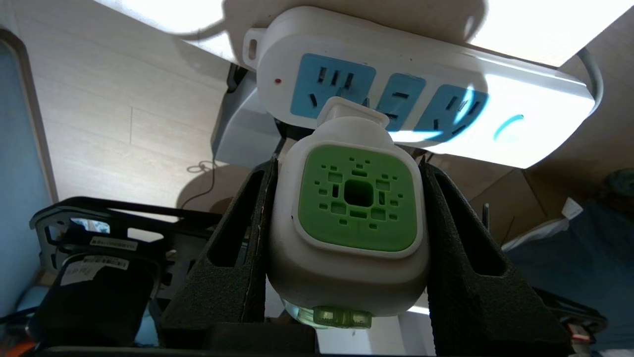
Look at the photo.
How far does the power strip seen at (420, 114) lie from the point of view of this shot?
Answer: 17.7 centimetres
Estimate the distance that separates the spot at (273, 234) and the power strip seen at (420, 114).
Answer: 12.5 centimetres
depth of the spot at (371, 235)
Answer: 8.4 centimetres
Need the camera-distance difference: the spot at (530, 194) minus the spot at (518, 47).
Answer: 97.0 centimetres
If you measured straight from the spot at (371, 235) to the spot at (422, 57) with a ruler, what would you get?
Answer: 11.6 centimetres
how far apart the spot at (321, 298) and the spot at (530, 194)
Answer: 131.9 centimetres
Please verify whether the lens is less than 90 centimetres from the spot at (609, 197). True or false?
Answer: false
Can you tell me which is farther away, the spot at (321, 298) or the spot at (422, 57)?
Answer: the spot at (422, 57)
